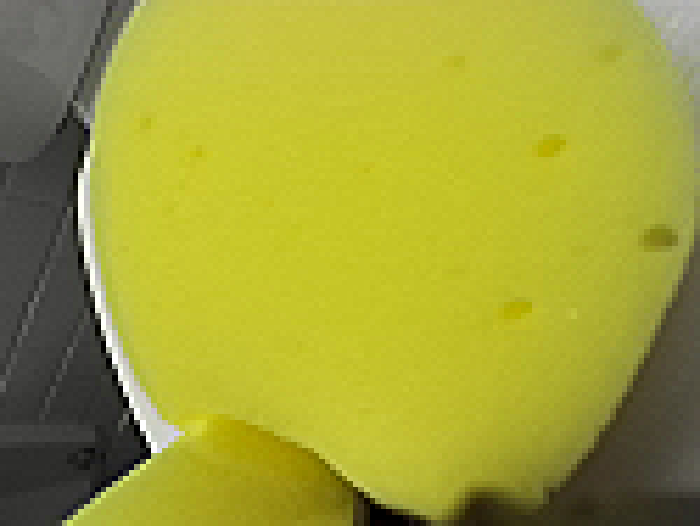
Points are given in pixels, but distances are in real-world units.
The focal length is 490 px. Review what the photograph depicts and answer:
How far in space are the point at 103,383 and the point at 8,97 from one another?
25.42 inches

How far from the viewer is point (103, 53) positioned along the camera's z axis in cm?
39.6

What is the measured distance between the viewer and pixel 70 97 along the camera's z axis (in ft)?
1.31

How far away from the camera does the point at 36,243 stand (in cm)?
66.3

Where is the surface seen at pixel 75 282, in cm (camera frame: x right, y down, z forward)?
(-42.2, 3.0, 73.2)

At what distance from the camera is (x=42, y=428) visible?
832 millimetres

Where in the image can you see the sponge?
[389, 243]

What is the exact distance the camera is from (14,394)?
2.529 ft

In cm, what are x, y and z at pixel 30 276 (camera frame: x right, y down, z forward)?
(-46.0, 2.0, 68.2)

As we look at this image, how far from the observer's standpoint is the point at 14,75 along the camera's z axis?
366 mm

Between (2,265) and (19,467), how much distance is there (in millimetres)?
392

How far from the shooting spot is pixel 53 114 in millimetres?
404

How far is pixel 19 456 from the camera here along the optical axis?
79.4 centimetres
